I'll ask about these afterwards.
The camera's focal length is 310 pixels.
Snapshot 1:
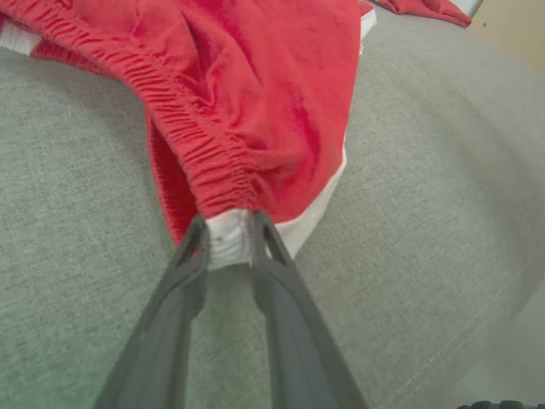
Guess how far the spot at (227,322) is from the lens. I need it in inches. The depth is 4.6in.
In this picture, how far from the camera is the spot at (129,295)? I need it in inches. I'd say 4.2in.
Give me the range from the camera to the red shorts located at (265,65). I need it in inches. Roughly 6.4in from the viewpoint.
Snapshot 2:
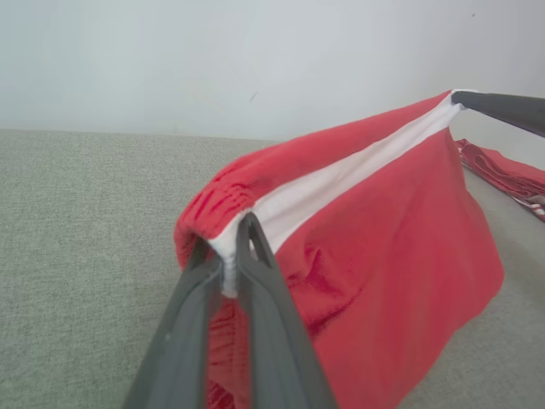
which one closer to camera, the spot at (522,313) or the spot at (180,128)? The spot at (522,313) is nearer.
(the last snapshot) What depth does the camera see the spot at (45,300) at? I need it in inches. Depth: 5.6in.
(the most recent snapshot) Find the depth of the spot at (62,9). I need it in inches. It's roughly 13.4in from the lens.
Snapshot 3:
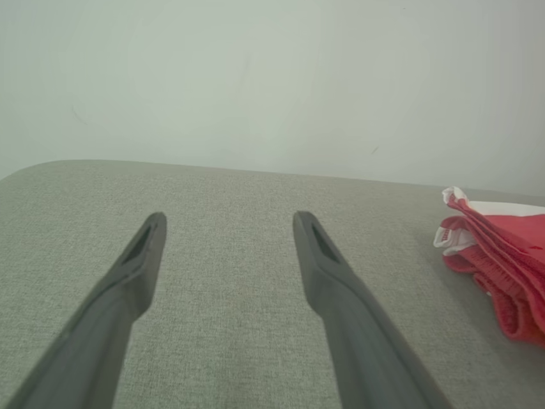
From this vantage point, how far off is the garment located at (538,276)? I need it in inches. I'd estimate 9.2in.
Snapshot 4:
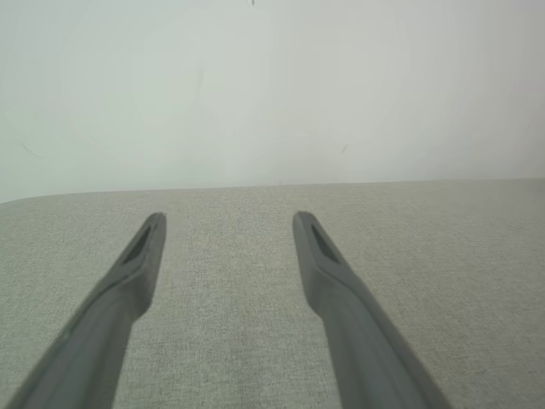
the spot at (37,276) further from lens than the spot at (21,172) No.
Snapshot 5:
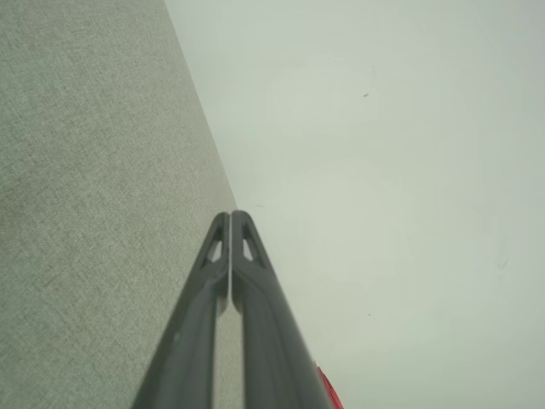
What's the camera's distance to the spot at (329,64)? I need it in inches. The depth is 18.9in.
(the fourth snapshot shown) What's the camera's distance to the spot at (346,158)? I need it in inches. The camera is 25.8in from the spot at (346,158).
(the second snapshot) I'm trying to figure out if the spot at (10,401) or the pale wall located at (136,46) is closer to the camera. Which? It looks like the spot at (10,401) is nearer.
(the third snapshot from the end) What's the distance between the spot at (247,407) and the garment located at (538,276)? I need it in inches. Straight line: 8.5in.
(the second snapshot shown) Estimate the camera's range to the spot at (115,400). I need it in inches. 4.9in or so.
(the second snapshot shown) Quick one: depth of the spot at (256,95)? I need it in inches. Estimated at 20.8in.
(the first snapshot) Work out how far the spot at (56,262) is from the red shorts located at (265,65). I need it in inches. That's roughly 5.3in.
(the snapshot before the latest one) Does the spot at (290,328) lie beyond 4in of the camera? Yes.
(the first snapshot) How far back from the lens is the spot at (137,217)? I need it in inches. Maybe 4.8in.
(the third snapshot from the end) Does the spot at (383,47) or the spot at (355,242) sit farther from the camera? The spot at (383,47) is the more distant one.
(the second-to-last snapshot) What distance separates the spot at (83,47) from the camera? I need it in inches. Roughly 18.1in from the viewpoint.
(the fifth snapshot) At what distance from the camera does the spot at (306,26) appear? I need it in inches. The spot at (306,26) sits about 18.1in away.
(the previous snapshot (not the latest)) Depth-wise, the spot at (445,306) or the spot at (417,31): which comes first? The spot at (445,306) is nearer.
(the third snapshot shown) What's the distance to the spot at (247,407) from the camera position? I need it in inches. Around 7.0in.
